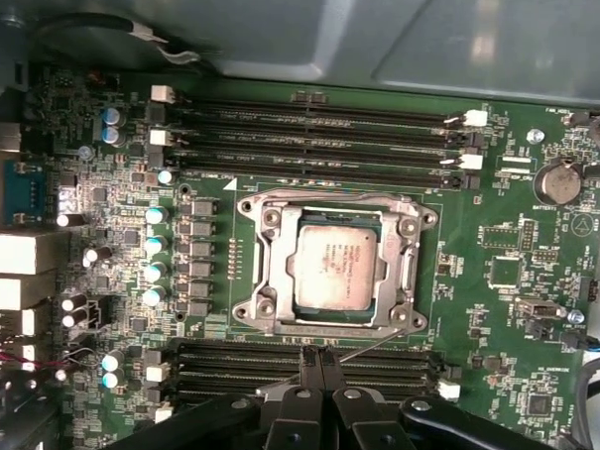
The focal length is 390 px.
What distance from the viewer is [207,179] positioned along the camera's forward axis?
205 millimetres

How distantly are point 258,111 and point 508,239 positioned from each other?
0.150 m

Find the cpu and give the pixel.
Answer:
(336, 266)

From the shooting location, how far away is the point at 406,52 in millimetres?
156

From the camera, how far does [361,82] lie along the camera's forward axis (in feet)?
0.645

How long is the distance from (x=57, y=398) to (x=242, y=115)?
18.5 centimetres

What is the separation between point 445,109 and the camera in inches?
8.06

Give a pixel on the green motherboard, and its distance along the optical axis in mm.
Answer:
[499,237], 213 mm

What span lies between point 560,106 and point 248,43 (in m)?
0.167

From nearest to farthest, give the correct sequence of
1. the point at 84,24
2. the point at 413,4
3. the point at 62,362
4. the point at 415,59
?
the point at 413,4, the point at 84,24, the point at 415,59, the point at 62,362

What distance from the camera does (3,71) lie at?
15.1 cm

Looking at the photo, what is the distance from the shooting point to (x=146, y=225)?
20.6cm

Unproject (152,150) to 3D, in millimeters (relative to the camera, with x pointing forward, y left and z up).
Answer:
(189, 71, 36)

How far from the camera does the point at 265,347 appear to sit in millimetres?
210

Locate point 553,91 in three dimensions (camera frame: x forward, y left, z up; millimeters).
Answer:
(193, -125, 66)

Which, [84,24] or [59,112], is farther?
[59,112]

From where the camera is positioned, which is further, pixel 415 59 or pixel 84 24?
pixel 415 59

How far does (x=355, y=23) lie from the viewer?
133 millimetres

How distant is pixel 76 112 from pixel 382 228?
16.8cm
